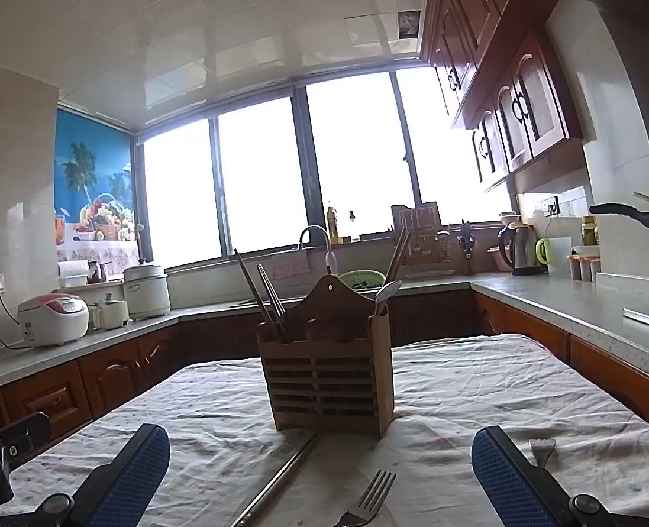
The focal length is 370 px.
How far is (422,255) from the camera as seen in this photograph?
1.906 metres

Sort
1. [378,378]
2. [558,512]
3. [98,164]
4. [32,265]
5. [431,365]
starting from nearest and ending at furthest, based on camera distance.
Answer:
[558,512], [378,378], [431,365], [32,265], [98,164]

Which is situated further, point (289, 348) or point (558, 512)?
point (289, 348)

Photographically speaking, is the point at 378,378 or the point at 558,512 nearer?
the point at 558,512

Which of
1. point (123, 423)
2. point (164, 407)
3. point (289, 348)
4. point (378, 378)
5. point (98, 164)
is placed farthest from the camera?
point (98, 164)

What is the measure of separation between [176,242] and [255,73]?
53.54 inches

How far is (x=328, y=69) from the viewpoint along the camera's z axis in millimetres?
2328

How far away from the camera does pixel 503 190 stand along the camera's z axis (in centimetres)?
215.5

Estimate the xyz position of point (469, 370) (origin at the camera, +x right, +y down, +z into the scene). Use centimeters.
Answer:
(23.6, 16.6, 53.7)

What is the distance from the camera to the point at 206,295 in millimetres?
2355

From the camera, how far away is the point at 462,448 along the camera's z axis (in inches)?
12.35

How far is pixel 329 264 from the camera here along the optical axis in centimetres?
203.2

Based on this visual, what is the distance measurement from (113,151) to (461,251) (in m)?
2.458

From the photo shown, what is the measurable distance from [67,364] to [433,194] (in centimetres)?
217.7

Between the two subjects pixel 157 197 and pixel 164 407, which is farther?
pixel 157 197

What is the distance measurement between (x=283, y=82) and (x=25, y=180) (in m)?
1.788

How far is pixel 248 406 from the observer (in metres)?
0.518

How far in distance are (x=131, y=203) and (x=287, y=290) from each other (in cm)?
143.1

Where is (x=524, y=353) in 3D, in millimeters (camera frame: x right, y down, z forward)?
(360, 150, 569)

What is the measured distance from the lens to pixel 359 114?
2360 mm

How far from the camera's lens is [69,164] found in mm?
1851

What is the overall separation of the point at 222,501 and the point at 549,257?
1434 mm

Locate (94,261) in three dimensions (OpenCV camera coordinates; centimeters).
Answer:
(-147.8, -6.8, 202.3)
